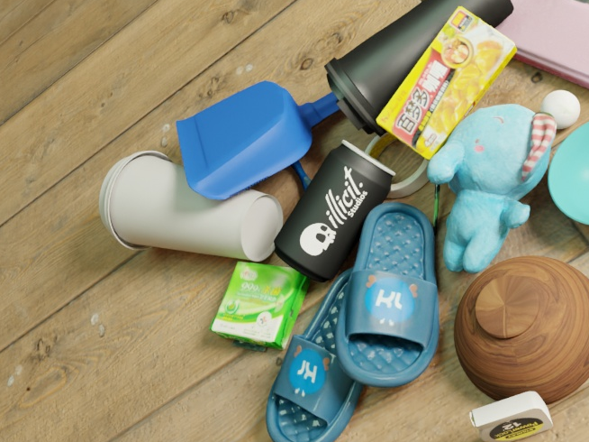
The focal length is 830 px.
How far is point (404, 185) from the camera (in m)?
0.954
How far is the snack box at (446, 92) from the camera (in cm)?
88.4
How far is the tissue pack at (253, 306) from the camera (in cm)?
96.2
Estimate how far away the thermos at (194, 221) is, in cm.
104.1
